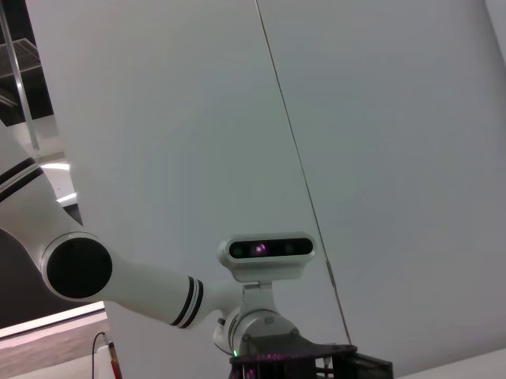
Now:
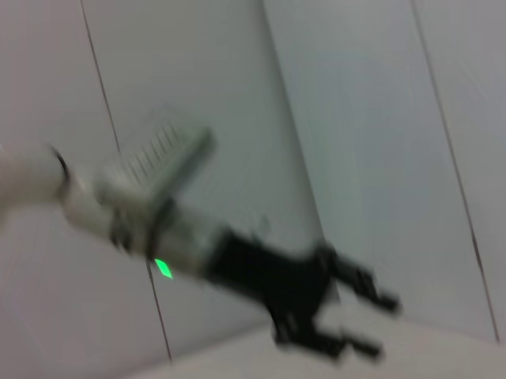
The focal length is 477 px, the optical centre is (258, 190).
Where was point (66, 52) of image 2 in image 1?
[234, 23]
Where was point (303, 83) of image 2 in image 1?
out of view
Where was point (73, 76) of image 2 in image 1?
[241, 48]
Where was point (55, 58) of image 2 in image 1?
[224, 31]
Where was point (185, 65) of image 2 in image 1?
[364, 18]
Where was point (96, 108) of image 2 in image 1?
[266, 81]
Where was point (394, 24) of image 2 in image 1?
out of view
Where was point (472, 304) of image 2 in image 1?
out of view
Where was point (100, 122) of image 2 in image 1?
[271, 96]
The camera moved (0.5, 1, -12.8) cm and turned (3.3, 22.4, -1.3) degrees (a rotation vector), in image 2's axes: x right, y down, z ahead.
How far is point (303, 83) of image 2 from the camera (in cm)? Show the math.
Same point in image 1: out of view, so can't triangulate
Estimated depth ~ 94.2 cm
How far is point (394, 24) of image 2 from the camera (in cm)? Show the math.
Same point in image 1: out of view, so can't triangulate
Estimated depth ~ 70.8 cm
